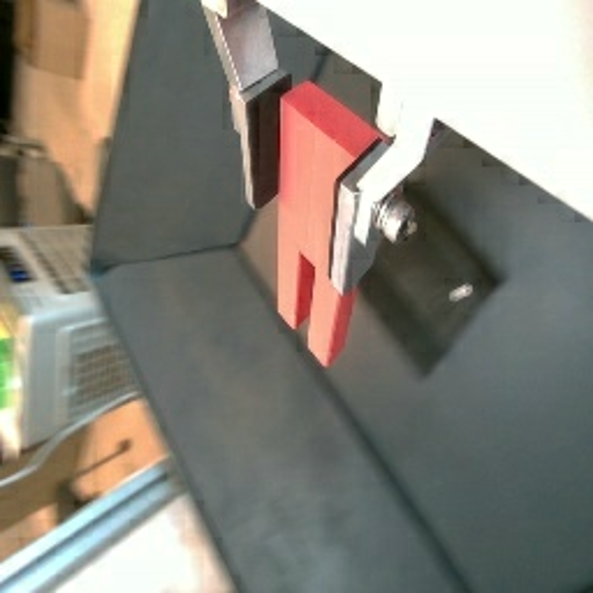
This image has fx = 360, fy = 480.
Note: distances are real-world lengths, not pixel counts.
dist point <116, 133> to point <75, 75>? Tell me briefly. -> Looks like 230.9 cm.
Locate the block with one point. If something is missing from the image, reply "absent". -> <316, 244>
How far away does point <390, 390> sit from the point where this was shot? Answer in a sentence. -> I'd estimate 44.4 cm.
